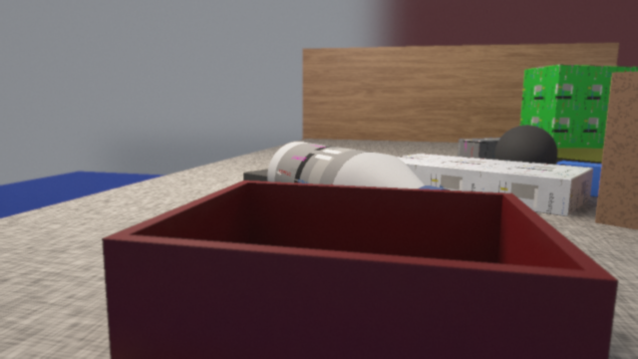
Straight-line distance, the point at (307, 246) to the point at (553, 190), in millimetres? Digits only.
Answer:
243
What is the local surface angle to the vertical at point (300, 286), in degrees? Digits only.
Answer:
0
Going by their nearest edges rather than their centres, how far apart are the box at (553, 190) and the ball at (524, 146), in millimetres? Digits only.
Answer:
37
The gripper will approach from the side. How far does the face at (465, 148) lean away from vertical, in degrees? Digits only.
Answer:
0
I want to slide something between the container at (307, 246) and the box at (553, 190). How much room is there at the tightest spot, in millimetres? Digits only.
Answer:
179
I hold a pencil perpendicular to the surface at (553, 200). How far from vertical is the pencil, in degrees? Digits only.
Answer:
90
